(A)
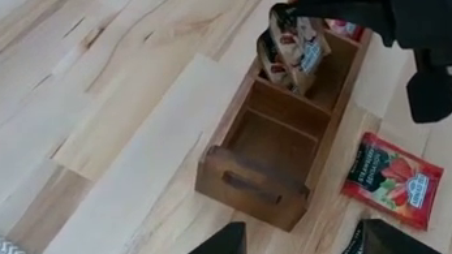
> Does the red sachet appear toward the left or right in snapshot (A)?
Right
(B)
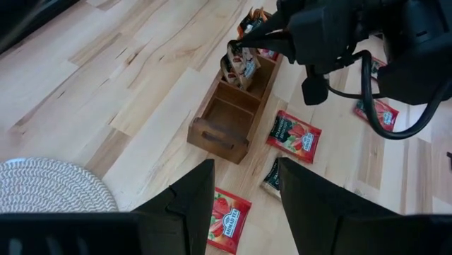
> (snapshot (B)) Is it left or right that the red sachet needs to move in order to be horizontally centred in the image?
Left
